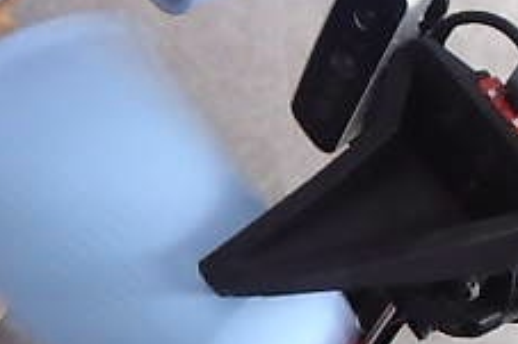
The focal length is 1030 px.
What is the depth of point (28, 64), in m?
0.26
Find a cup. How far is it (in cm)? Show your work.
Position in the image: (58, 169)
Opposite edges: (30, 334), (219, 146)
Size in pixels = sqrt((219 - 30)**2 + (334 - 146)**2) = 267 px
Physical size ~ 6.9 cm
Depth = focal length * physical size / size in pixels = 1030 * 6.9 / 267 = 26.6 cm
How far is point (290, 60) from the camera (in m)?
0.61
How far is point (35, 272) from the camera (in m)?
0.26
